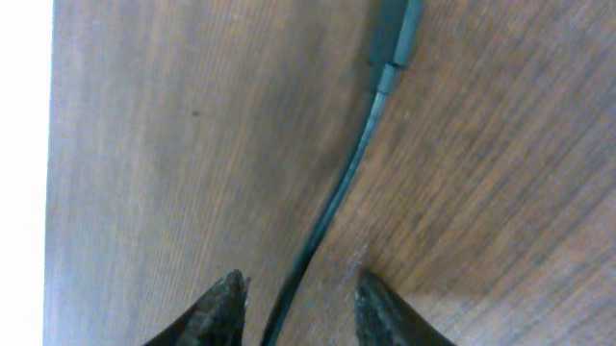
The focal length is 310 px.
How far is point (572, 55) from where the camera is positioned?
0.221 ft

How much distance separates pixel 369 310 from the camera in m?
0.085

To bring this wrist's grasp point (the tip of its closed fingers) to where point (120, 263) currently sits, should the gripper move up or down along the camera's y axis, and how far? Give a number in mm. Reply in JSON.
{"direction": "down", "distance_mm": 21}

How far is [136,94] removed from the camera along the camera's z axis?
149 mm

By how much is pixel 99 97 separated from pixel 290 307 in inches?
5.76

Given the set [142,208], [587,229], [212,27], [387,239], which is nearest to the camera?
[587,229]

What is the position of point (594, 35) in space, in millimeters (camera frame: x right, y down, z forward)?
(60, -29, 65)

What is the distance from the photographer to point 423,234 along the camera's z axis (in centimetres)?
9.1

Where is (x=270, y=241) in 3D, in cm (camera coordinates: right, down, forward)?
(-1.3, 2.7, 12.2)

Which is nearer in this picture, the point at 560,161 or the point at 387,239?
the point at 560,161

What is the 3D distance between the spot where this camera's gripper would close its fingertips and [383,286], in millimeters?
25

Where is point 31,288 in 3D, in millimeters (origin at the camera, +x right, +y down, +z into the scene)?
(-220, 94, 249)

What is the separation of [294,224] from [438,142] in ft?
0.187

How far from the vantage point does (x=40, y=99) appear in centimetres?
18.3

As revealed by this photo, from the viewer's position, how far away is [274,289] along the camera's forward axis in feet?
0.412

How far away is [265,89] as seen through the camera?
0.110m

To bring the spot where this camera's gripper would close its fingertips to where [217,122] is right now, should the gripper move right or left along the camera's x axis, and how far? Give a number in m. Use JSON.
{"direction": "left", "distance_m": 0.035}

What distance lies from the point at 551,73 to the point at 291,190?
0.079 metres

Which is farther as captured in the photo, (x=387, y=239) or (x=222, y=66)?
(x=222, y=66)

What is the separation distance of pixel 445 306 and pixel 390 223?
28mm

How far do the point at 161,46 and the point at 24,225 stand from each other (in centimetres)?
18.5

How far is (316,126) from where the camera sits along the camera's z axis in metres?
0.103

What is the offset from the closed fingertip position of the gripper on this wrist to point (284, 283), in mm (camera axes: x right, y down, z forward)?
(-8, 8, 26)

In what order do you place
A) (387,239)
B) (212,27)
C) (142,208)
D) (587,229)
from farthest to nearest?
1. (142,208)
2. (212,27)
3. (387,239)
4. (587,229)

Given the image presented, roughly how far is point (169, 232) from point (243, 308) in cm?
7.7

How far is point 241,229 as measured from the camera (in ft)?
0.423
